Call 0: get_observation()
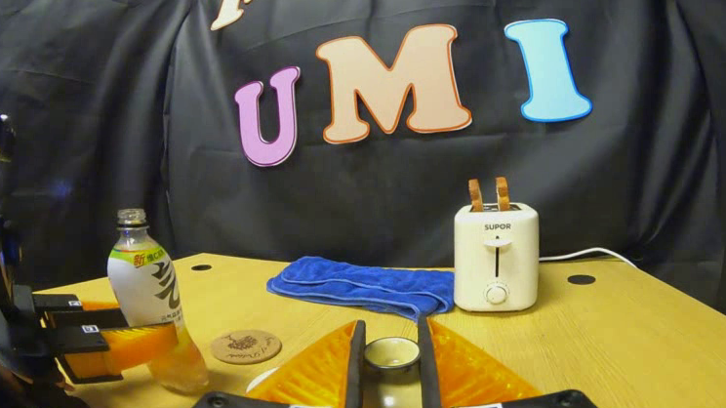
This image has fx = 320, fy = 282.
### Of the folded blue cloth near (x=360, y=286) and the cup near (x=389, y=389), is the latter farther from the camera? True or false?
false

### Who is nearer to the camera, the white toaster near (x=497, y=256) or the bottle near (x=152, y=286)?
bottle

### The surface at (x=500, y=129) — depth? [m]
0.654

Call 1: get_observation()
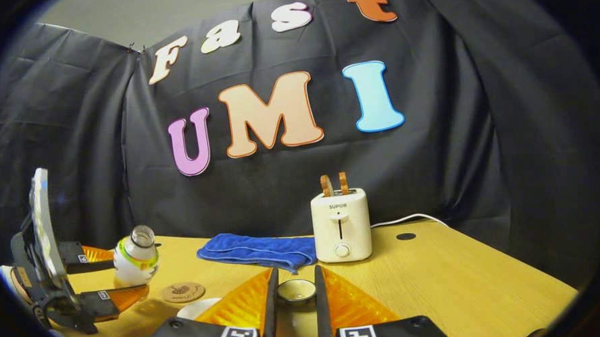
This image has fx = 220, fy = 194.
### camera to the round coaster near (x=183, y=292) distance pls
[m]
0.305

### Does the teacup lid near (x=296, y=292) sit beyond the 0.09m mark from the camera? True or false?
true

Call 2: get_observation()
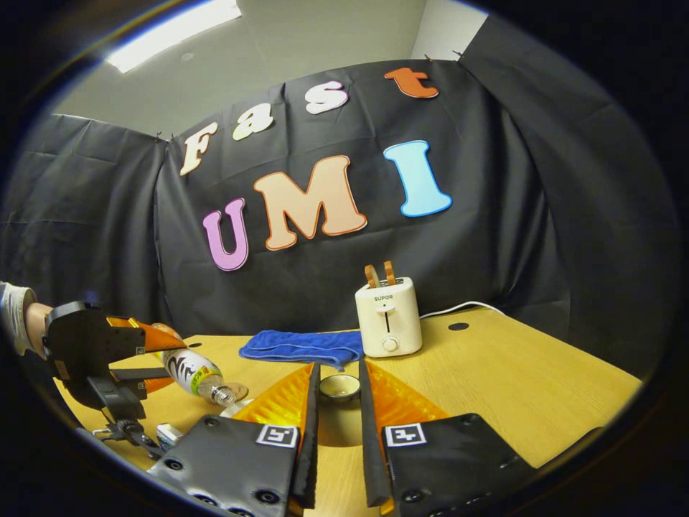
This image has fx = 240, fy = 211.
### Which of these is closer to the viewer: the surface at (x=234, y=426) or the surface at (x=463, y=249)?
surface at (x=234, y=426)

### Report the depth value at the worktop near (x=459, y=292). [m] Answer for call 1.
0.202

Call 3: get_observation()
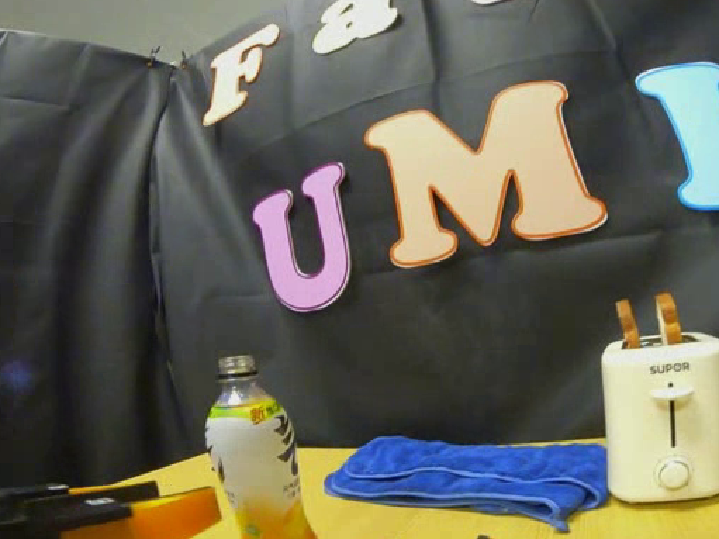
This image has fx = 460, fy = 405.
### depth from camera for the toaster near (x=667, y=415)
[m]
0.296

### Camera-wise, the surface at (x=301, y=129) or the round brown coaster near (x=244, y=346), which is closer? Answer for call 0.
round brown coaster near (x=244, y=346)

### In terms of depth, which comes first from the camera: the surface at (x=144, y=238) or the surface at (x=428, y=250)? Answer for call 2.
surface at (x=428, y=250)

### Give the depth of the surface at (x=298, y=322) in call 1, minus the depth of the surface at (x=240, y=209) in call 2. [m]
-0.793

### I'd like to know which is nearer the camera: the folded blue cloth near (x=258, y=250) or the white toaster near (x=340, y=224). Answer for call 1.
white toaster

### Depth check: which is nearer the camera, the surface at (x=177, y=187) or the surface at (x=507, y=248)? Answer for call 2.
surface at (x=507, y=248)

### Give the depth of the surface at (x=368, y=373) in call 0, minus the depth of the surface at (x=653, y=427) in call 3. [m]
-0.185

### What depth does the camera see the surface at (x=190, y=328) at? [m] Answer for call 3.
1.154

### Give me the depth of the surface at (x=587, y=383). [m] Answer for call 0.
0.188

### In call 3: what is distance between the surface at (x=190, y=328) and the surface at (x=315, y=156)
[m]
0.596

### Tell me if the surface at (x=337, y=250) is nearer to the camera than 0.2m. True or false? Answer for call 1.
false

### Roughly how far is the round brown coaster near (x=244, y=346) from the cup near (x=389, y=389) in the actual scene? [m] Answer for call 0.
0.307

